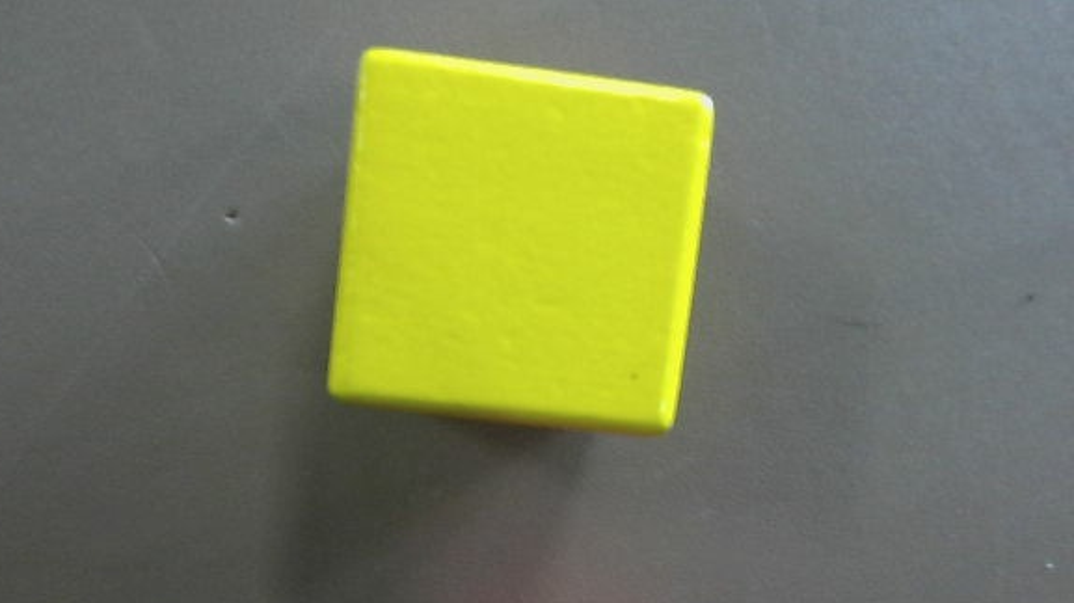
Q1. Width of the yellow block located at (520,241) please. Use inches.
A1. Something like 1.9 in.

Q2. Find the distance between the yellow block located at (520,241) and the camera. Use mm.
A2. It's about 118 mm away.

